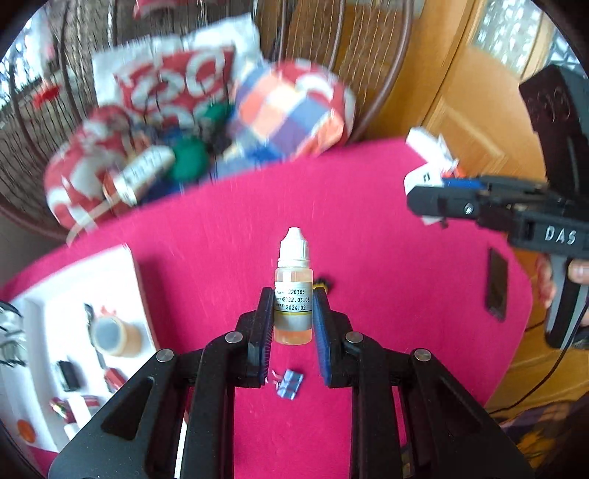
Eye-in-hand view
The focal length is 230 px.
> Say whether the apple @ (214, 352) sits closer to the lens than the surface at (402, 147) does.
No apple in view, so I can't say.
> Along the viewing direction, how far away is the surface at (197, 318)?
243 mm.
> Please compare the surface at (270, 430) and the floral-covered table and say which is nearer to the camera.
There isn't a floral-covered table in this view.
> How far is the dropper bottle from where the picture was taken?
108 mm.
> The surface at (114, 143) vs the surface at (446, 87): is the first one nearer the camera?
Yes.
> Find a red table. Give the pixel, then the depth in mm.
(368, 235), 330 mm
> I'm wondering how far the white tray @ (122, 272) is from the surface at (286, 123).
410 mm.
